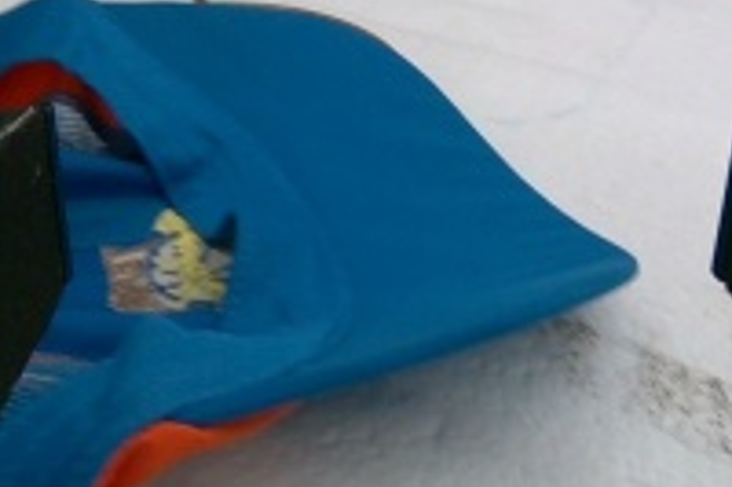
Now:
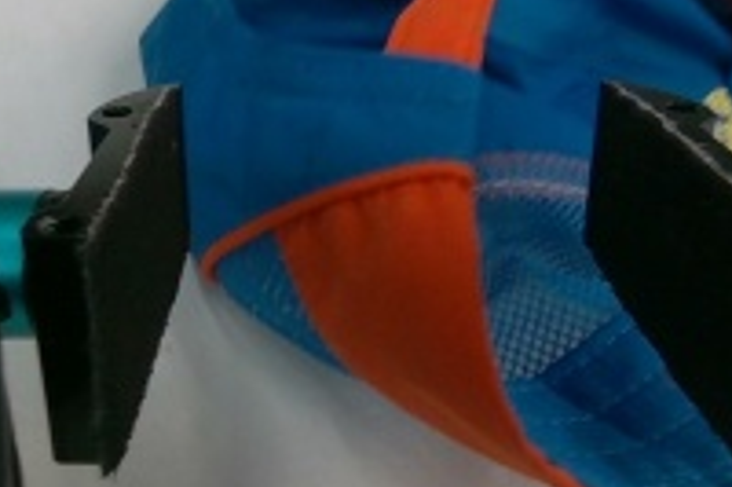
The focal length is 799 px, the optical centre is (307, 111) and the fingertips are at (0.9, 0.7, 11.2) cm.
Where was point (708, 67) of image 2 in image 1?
[145, 198]
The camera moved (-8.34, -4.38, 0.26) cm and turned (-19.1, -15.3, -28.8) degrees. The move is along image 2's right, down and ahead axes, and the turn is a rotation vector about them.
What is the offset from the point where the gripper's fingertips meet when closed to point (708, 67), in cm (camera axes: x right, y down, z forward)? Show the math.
Same point in image 1: (145, 198)
Lens distortion: small
Corrected for the turn = (145, 198) rotated by (19.1, 15.3, 28.8) degrees = (397, -98)
Parallax in x = 397 − 708 = -311 px
Pixels from centre = 397 − 307 = 90 px
Depth = (focal length × move right − pixels from centre × move ahead) / parallax = (799 × (-8.34) − 90 × 0.26) / (-311) = (-6663.66 − 23.4) / (-311) = -6687.06 / (-311) = 21.5 cm
Right of the camera = (x − centre x) × depth / focal length = (708 − 307) × 21.5 / 799 = 10.8 cm
Down from the camera = (y − centre y) × depth / focal length = (67 − 111) × 21.5 / 799 = -1.2 cm
Offset = (right, down, depth) − fingertips = (10.8, -1.2, 21.5) − (0.9, 0.7, 11.2) = (9.9, -1.9, 10.3) cm
Would closing now pinch that exact spot? no
